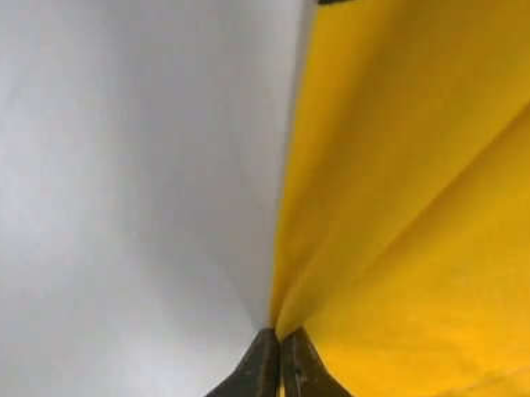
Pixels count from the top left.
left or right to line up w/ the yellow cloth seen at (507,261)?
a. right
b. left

a.

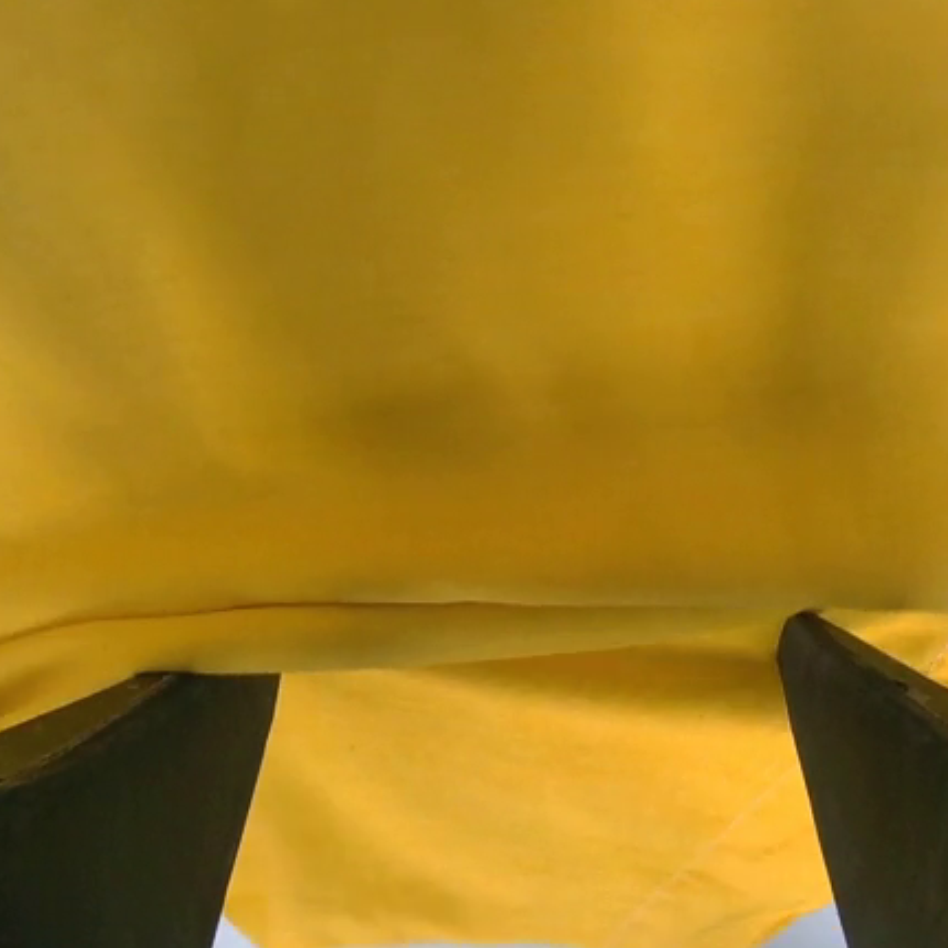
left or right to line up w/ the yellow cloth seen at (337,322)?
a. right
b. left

b.

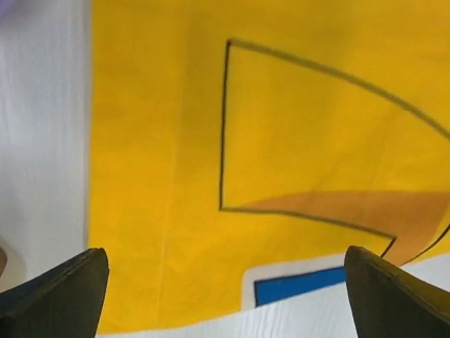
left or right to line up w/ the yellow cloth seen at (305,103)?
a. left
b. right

b.

